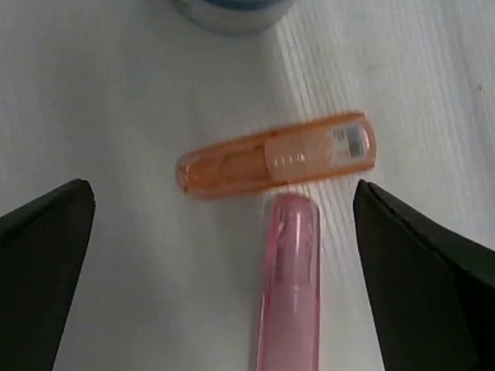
<question>Please estimate the fingertips' distance from the orange tube at (275, 156).
[A] 0.044 m [B] 0.067 m</question>
<answer>B</answer>
